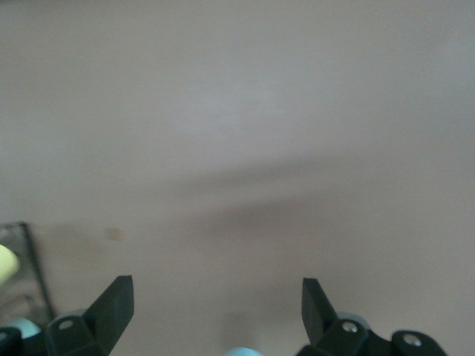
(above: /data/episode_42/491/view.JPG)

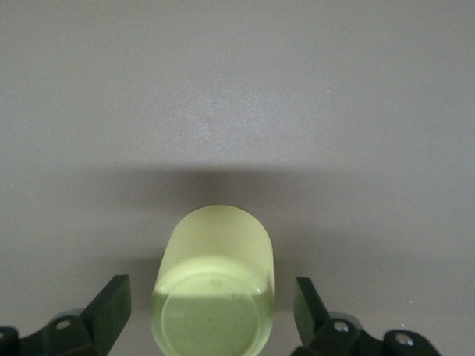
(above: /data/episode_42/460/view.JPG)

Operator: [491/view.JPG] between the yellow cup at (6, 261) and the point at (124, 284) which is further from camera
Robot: The yellow cup at (6, 261)
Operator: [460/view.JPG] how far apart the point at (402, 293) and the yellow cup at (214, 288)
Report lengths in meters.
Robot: 0.161 m
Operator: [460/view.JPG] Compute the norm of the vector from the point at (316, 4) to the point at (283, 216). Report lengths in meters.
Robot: 0.147 m
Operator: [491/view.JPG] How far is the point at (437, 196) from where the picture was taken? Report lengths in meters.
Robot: 0.518 m
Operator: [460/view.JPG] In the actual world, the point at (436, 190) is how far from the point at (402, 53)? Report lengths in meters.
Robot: 0.099 m
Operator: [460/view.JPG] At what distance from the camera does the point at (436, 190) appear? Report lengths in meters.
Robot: 0.213 m
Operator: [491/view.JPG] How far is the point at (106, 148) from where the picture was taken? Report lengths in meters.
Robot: 0.515 m
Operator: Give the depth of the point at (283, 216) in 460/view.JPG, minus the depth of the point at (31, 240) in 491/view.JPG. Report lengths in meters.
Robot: -0.330 m
